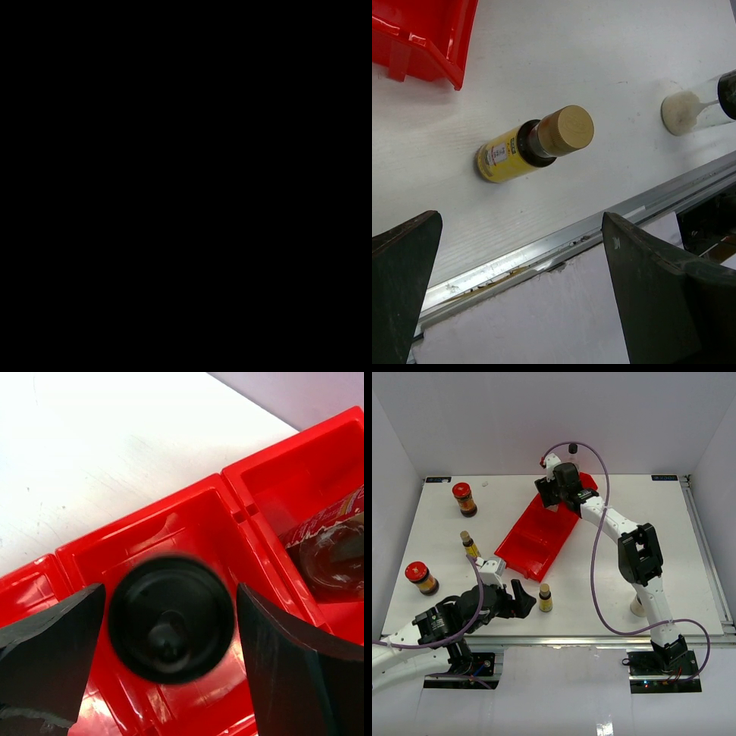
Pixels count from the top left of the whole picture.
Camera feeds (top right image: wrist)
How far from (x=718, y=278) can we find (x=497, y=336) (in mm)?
283

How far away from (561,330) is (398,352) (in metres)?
0.27

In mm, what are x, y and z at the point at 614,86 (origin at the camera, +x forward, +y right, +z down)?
(417, 82, -131)

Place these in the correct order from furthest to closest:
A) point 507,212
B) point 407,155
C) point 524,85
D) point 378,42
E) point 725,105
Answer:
point 725,105
point 524,85
point 507,212
point 407,155
point 378,42

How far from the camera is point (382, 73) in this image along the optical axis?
0.27 metres

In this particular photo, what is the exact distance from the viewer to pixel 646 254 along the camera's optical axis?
3.70 inches

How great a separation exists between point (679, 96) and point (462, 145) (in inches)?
12.65

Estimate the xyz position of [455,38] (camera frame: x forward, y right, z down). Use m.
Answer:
(0.259, -0.088, -0.128)

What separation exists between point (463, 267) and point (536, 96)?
20.7 centimetres

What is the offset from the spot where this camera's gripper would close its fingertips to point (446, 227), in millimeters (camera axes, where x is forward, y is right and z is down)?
(135, -88, 26)

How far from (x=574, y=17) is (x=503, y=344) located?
0.40 meters

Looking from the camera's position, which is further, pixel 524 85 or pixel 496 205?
pixel 524 85

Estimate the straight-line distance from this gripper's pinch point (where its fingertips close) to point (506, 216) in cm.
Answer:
17.3

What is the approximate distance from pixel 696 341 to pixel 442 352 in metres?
0.27

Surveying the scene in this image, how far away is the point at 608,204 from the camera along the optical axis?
15.43 inches

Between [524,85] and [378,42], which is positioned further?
[524,85]

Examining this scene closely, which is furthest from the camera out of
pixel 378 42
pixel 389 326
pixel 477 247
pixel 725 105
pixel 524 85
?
pixel 725 105

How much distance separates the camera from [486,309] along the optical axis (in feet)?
0.97

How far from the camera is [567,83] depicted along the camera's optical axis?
1.231ft

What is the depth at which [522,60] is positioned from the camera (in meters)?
0.34

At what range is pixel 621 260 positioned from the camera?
0.12m

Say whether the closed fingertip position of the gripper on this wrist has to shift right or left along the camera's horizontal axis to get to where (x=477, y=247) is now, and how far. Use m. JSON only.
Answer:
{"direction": "left", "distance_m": 0.061}

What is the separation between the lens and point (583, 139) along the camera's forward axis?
18.7 cm

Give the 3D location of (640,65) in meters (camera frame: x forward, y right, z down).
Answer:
(0.448, 0.127, -0.171)

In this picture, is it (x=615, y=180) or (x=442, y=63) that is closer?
(x=442, y=63)

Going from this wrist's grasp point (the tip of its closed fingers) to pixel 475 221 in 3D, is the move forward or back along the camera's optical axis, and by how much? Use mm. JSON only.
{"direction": "forward", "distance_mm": 150}

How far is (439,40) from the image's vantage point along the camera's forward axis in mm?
287
